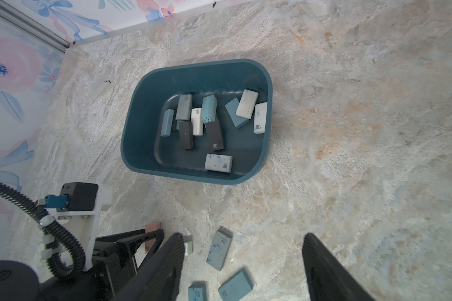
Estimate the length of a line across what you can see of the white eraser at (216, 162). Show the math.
Real size ≈ 4.4 cm
Edges: (205, 161), (231, 164)
Size in pixels = sqrt((231 - 205)^2 + (164 - 161)^2) = 26 px
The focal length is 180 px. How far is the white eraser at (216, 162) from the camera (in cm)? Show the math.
Depth = focal length * real size / size in pixels = 180 * 4.4 / 26 = 30.5 cm
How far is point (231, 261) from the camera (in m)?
0.262
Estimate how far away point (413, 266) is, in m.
0.198
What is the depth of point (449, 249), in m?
0.193
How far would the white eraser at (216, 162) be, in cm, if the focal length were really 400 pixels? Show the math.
Depth = focal length * real size / size in pixels = 400 * 4.4 / 26 = 67.7 cm
